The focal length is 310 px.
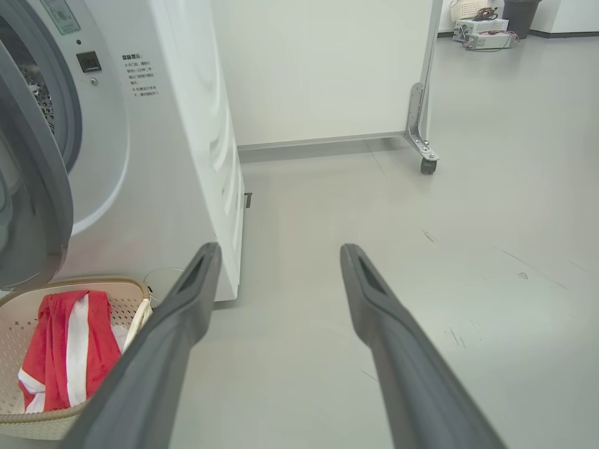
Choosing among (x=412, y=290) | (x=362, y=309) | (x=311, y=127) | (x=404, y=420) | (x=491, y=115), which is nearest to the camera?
(x=404, y=420)

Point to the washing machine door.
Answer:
[47,206]

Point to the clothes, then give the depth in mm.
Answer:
(69, 350), 400 mm

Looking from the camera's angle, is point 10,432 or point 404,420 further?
point 10,432

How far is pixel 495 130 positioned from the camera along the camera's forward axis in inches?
49.01

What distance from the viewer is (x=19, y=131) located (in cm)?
22.8

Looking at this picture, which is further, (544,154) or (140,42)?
(544,154)

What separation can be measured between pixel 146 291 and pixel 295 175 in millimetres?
695

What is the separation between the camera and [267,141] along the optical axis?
1.075 meters

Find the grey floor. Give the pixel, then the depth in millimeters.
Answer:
(494,280), 648 millimeters

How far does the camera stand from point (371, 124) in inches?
42.24

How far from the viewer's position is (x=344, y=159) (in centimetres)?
113.2

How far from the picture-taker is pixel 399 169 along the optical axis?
1.049m

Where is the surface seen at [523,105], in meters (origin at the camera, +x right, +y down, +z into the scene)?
(0.974, -0.521, 1.444)

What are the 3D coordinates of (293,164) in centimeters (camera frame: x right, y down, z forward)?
(-2.6, -21.5, 112.8)

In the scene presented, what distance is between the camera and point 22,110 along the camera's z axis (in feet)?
0.739

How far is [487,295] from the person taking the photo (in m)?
0.620

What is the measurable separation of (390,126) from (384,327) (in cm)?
110.2

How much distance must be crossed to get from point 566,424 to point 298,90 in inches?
38.54

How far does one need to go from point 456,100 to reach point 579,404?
143.7 centimetres
